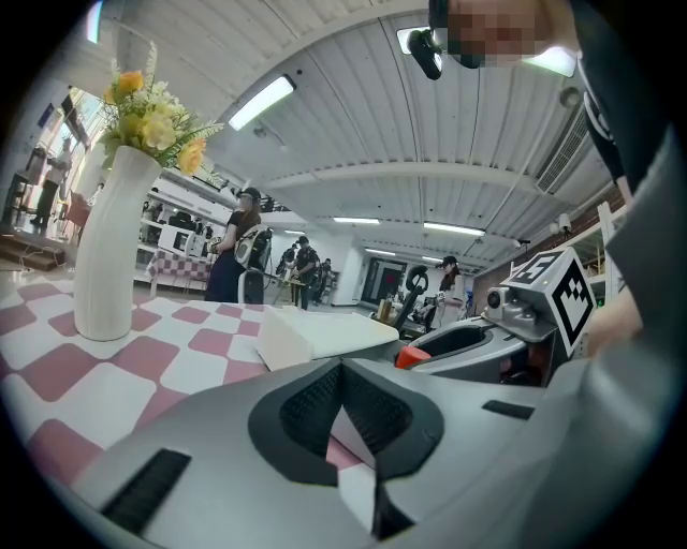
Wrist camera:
Work out which of the surface at <244, 152> and the surface at <290, 197> is closer to the camera. the surface at <244, 152>
How far are the surface at <272, 144> and the surface at <280, 161> from each other? Measure in m. Round it. 0.5 meters
Which is closest to the camera between the surface at <450, 367> and the surface at <272, 144>? the surface at <450, 367>
Say the depth of the surface at <259, 180>. Measure in m. Round it. 3.5 meters
Which one is more in the foreground, the surface at <280, 161> or the surface at <466, 186>? the surface at <466, 186>
Measure the straight-line distance from the surface at <290, 197> to the surface at <244, 152>. Measure in m. Round it. 1.9 meters
